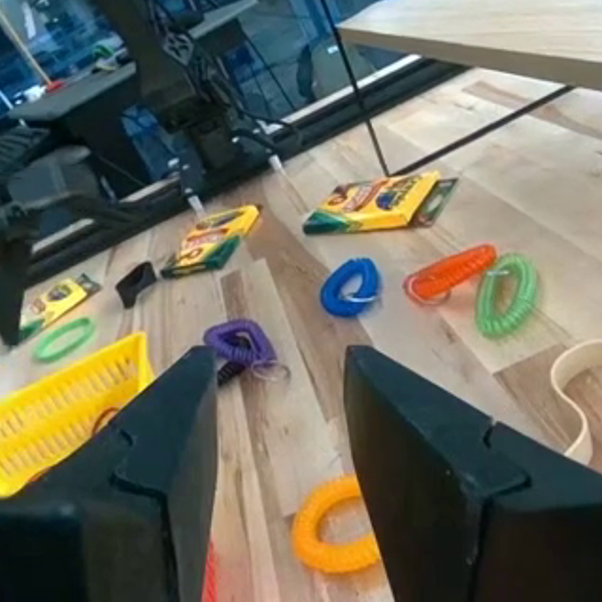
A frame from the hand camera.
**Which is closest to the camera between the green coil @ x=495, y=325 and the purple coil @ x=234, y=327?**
The green coil

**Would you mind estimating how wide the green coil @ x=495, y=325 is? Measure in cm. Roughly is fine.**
3 cm

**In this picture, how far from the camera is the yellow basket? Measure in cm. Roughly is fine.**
40 cm

